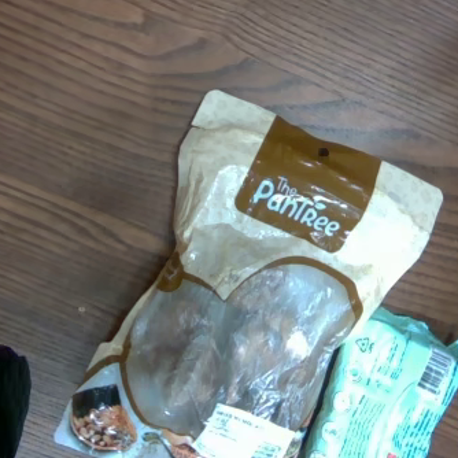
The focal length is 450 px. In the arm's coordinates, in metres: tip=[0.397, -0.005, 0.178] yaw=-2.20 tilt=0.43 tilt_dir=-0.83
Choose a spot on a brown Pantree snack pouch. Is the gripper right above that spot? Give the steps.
Brown Pantree snack pouch: at (302, 220)
Going straight down, the gripper lands at: (211, 267)
Gap right in the picture ≈ 0.052 m
Gap up in the picture ≈ 0.025 m
Picture right, in the arm's axes = (cos(yaw), sin(yaw)) = (cos(-2.20), sin(-2.20)) = (-0.589, -0.808)
Picture up, in the arm's axes = (-sin(yaw), cos(yaw)) = (0.808, -0.589)
Move = gap right · picture right + gap up · picture up = 0.052 · (-0.589, -0.808) + 0.025 · (0.808, -0.589) = (-0.010, -0.057) m
Target = tip + move = (0.397, -0.005) + (-0.010, -0.057) = (0.387, -0.062) m
Distance to move = √((-0.010)² + (-0.057)²) = 0.058 m
Lined up (within 0.02 m)? 0.058 ≥ 0.02, so no
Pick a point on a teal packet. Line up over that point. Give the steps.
Teal packet: at (396, 372)
Going straight down, the gripper lands at: (211, 267)
Gap right in the picture ≈ 0.114 m
Gap up in the picture ≈ -0.067 m
Picture right, in the arm's axes = (cos(yaw), sin(yaw)) = (cos(-2.20), sin(-2.20)) = (-0.589, -0.808)
Picture up, in the arm's axes = (-sin(yaw), cos(yaw)) = (0.808, -0.589)
Move = gap right · picture right + gap up · picture up = 0.114 · (-0.589, -0.808) + (-0.067) · (0.808, -0.589) = (-0.121, -0.053) m
Target = tip + move = (0.397, -0.005) + (-0.121, -0.053) = (0.276, -0.058) m
Distance to move = √((-0.121)² + (-0.053)²) = 0.132 m
Lined up before the move (within 0.02 m)? 0.132 ≥ 0.02, so no
